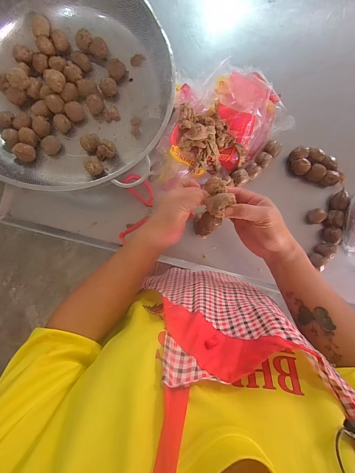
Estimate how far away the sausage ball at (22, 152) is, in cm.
44.6
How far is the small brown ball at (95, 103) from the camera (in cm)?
46.4
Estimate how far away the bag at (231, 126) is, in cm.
46.7
